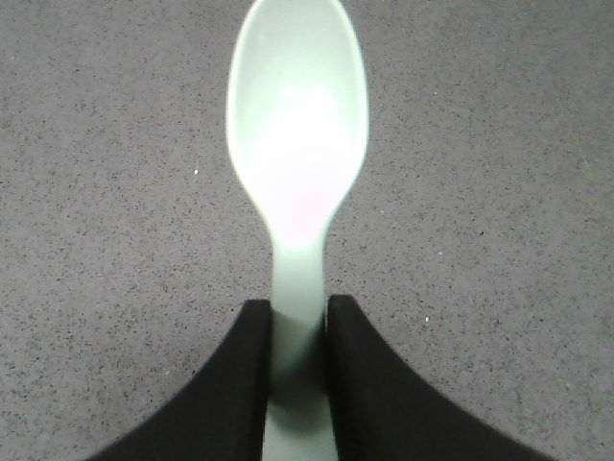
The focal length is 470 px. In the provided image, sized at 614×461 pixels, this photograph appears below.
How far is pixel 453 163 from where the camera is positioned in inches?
21.17

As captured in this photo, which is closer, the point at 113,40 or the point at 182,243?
the point at 182,243

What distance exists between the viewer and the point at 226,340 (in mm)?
94

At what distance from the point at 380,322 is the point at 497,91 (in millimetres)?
341

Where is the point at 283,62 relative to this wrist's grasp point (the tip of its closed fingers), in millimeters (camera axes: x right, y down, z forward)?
(-4, -71, 11)

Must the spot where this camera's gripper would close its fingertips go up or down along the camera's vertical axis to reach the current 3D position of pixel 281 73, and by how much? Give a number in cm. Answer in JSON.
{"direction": "up", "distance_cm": 6.7}

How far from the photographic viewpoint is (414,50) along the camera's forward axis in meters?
0.618

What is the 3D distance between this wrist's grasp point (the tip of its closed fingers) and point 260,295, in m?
0.329

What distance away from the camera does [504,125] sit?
1.871 ft

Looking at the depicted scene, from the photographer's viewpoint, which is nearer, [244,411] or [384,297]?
[244,411]

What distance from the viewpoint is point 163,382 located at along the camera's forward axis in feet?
1.314

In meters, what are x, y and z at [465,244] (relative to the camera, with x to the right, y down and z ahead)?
(0.173, 0.035, 0.490)

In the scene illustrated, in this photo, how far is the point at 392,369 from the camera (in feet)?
0.280

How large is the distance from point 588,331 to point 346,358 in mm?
460

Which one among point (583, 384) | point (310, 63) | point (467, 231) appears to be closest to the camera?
point (310, 63)

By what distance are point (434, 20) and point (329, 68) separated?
0.588 m

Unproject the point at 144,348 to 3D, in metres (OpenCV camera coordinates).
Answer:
(-0.132, 0.119, 0.413)

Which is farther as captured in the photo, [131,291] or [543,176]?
[543,176]

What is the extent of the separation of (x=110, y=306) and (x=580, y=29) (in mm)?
698

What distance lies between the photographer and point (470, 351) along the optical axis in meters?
0.437

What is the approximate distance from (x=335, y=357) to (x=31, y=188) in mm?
465

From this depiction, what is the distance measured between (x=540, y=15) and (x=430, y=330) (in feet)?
1.633

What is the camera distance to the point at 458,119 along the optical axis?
1.867 feet

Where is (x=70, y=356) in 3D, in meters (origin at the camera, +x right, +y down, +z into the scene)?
(-0.191, 0.123, 0.404)

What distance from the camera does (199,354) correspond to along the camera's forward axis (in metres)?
0.414

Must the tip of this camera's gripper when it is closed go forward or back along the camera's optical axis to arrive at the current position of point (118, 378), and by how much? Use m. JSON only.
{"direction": "forward", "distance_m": 0.278}

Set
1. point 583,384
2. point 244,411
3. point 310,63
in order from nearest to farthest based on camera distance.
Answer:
point 244,411 < point 310,63 < point 583,384
